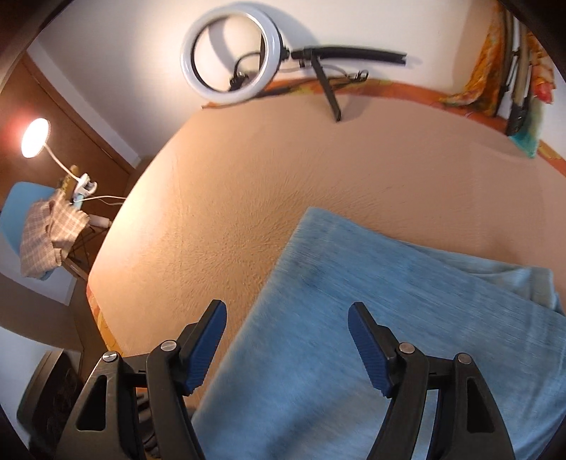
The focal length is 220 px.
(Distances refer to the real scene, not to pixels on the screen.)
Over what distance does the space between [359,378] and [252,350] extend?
90 mm

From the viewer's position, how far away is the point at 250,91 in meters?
0.360

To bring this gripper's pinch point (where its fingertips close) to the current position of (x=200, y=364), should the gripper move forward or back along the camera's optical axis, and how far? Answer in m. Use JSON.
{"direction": "back", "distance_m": 0.055}

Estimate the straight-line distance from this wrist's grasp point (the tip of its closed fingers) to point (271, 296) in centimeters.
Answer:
5.8

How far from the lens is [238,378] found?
158mm

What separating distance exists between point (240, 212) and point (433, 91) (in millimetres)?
377

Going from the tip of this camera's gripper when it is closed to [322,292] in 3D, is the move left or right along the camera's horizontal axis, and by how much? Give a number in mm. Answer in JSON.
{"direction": "right", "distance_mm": 29}

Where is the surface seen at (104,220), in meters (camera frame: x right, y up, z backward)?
(-0.747, 0.100, -0.670)

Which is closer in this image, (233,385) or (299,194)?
(233,385)

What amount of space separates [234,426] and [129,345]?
0.196 m

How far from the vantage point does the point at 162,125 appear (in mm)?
775

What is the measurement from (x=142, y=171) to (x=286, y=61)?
49.62 inches

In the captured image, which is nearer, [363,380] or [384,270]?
[363,380]

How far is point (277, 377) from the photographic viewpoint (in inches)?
5.89

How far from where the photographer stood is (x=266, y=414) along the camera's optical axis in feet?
0.443

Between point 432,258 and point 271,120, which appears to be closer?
point 432,258

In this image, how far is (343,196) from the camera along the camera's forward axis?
0.211 metres

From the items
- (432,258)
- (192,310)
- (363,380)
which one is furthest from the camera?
(192,310)

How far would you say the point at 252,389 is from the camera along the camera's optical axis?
0.149m

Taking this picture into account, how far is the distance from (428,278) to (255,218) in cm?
18.0

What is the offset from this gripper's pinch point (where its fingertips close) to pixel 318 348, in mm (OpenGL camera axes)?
(25, -42, -23)

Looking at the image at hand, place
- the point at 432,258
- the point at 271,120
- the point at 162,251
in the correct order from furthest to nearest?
the point at 271,120, the point at 162,251, the point at 432,258

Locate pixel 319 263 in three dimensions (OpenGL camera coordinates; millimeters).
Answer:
(29, -16, -184)

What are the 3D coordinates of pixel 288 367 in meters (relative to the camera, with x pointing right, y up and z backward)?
(0.003, -0.095, -0.151)

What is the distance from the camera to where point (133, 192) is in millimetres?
389

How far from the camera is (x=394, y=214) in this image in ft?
0.607

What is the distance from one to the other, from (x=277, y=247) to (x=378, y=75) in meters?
0.372
